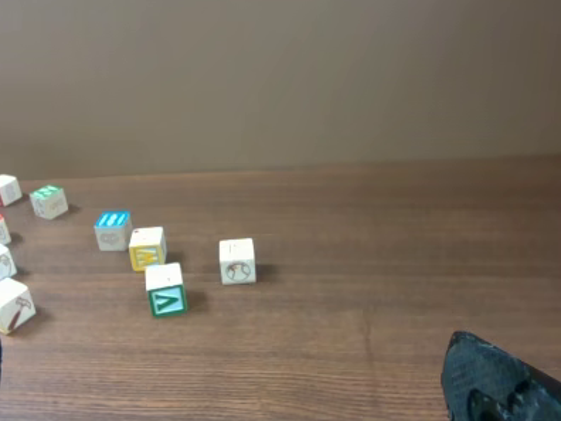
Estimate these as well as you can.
Input: Actual length of the green-faced cube located at (165,289), please. (in mm) Tell me briefly.
Output: It's 41 mm long.
